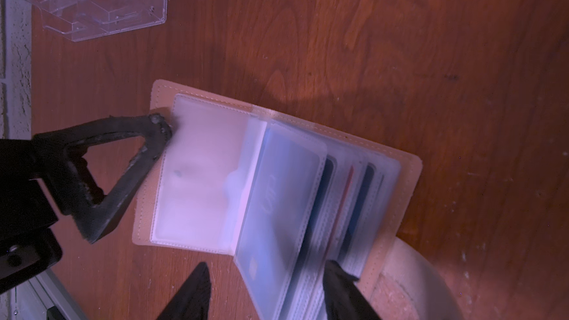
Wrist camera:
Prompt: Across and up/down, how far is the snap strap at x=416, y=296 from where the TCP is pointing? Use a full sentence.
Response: For a straight-on approach to the snap strap at x=416, y=296, shift the end effector 0.075 m right and 0.024 m down.

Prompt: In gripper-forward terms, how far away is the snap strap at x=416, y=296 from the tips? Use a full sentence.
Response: The forward distance from the fingertips along the gripper's axis to the snap strap at x=416, y=296 is 0.007 m.

